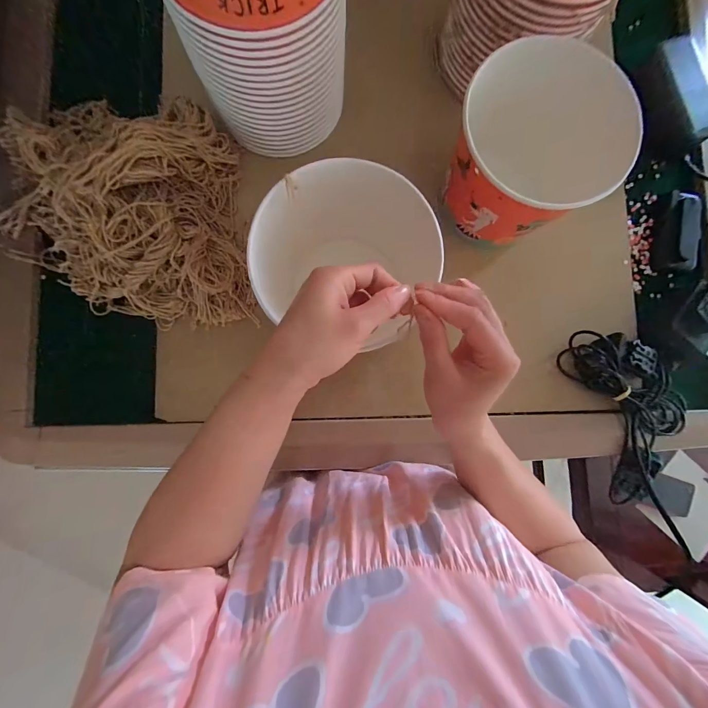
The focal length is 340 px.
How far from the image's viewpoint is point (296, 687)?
0.619ft

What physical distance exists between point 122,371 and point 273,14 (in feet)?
1.422

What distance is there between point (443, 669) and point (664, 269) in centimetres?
52.6

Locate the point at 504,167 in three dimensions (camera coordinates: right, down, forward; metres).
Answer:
(0.158, -0.196, 0.361)

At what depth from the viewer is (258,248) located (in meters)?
0.289

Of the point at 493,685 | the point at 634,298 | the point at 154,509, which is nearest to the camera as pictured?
the point at 493,685

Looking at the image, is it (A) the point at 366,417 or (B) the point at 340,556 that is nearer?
(B) the point at 340,556

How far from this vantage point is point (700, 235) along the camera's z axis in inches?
17.45

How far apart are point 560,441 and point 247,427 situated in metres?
0.453

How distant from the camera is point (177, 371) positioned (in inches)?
15.80

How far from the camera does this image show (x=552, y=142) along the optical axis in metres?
0.350

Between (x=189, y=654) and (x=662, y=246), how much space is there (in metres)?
0.644

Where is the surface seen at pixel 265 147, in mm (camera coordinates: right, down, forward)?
(-110, -258, 429)

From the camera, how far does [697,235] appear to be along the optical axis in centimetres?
44.2

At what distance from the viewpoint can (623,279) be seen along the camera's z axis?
44.6cm

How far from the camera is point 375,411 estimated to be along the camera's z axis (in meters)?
0.416

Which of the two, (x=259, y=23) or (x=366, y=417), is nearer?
(x=259, y=23)

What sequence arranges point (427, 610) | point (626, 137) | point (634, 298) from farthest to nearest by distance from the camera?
point (634, 298) > point (626, 137) > point (427, 610)

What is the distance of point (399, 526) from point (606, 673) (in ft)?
0.484

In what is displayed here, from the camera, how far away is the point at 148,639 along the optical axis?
20.9 centimetres

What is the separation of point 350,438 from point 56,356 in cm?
36.8

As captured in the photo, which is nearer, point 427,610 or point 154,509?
point 427,610

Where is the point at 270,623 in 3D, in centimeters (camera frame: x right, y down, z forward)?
(-5.5, 17.6, 22.4)
